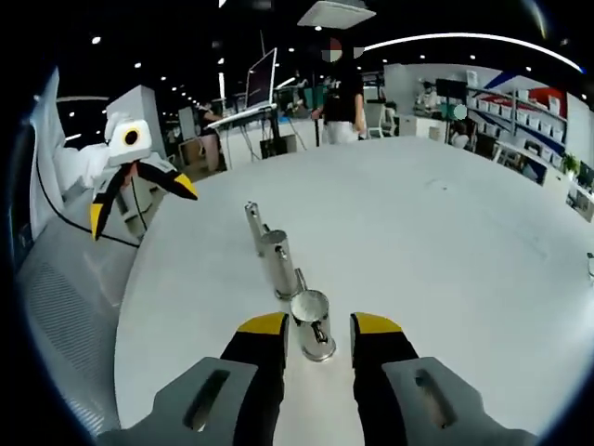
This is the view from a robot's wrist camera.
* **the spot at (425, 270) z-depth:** 18 centimetres
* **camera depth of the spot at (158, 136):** 296 centimetres
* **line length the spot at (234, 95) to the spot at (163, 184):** 496 centimetres
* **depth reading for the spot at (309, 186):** 38 centimetres
